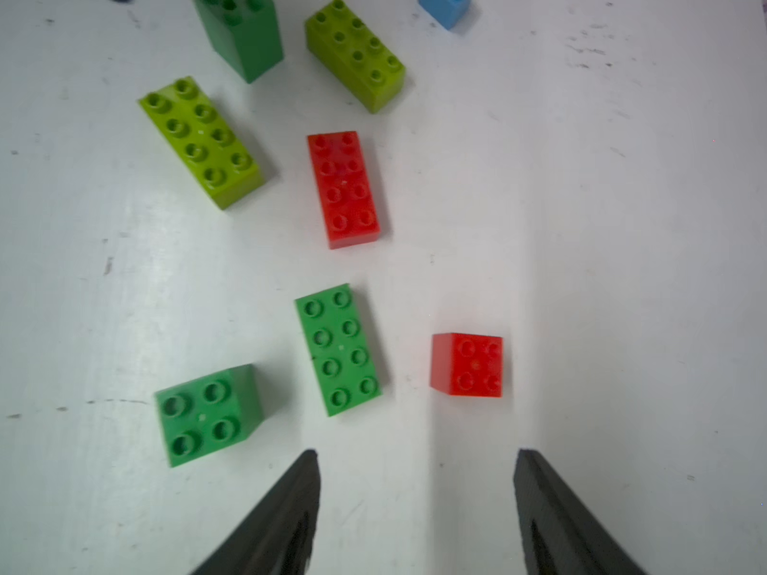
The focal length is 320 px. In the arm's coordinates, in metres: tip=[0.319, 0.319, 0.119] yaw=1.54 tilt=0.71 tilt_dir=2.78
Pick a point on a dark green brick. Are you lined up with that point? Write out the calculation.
Dark green brick: pixel (211, 412)
Spot straight below the gripper: (367, 409)
Gap right in the image ≈ -0.077 m
Gap up in the image ≈ 0.006 m
Image right, in the arm's axes = (cos(yaw), sin(yaw)) = (cos(1.54), sin(1.54)) = (0.031, 1.000)
Image up, in the arm's axes = (-sin(yaw), cos(yaw)) = (-1.000, 0.031)
Move = gap right × image right + gap up × image up = -0.077 × (0.031, 1.000) + 0.006 × (-1.000, 0.031) = (-0.008, -0.077) m
New position = tip + move = (0.319, 0.319) + (-0.008, -0.077) = (0.311, 0.242) m
Distance to move = √((-0.008)² + (-0.077)²) = 0.077 m
Lined up (within 0.02 m)? 0.077 ≥ 0.02, so no
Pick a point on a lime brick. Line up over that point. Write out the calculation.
Lime brick: pixel (182, 112)
Spot straight below the gripper: (367, 409)
Gap right in the image ≈ -0.115 m
Gap up in the image ≈ 0.157 m
Image right, in the arm's axes = (cos(yaw), sin(yaw)) = (cos(1.54), sin(1.54)) = (0.031, 1.000)
Image up, in the arm's axes = (-sin(yaw), cos(yaw)) = (-1.000, 0.031)
Move = gap right × image right + gap up × image up = -0.115 × (0.031, 1.000) + 0.157 × (-1.000, 0.031) = (-0.161, -0.110) m
New position = tip + move = (0.319, 0.319) + (-0.161, -0.110) = (0.158, 0.209) m
Distance to move = √((-0.161)² + (-0.110)²) = 0.195 m
Already lined up (within 0.02 m)? 0.195 ≥ 0.02, so no
